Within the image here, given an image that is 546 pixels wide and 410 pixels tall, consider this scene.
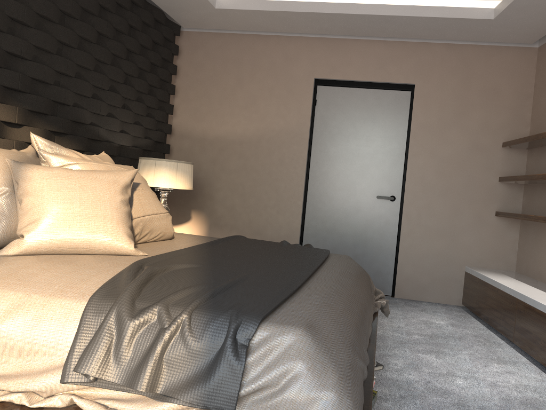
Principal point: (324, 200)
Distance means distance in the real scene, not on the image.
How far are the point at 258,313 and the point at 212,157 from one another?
3.67 meters

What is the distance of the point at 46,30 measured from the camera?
3.00m

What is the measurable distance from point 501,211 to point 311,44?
2.47 meters

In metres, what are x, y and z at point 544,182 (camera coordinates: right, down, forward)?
(1.81, -0.15, 3.86)

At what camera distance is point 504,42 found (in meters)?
4.35

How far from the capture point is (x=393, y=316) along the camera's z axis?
385 cm

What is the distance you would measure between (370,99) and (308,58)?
749 millimetres

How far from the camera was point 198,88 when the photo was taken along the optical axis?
488 centimetres

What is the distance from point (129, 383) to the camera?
1.31 metres

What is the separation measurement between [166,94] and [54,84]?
1.51 m

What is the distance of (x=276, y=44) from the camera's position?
4.76 meters

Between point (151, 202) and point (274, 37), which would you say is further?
point (274, 37)

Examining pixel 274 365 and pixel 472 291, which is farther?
pixel 472 291

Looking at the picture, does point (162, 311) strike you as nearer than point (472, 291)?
Yes

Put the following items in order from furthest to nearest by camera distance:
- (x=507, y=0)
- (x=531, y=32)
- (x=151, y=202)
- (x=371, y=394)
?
1. (x=531, y=32)
2. (x=507, y=0)
3. (x=151, y=202)
4. (x=371, y=394)

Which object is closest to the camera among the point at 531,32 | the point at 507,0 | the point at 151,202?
the point at 151,202

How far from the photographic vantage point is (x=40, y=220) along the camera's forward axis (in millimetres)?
1802

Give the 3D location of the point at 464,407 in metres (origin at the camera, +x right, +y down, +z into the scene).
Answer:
(0.67, 1.00, 2.26)

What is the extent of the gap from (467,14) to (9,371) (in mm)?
3839

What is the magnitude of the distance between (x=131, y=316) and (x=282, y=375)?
18.7 inches

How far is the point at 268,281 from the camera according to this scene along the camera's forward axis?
175 centimetres

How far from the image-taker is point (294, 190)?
15.5ft

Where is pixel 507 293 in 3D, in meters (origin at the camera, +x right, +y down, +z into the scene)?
(1.38, 0.70, 3.54)
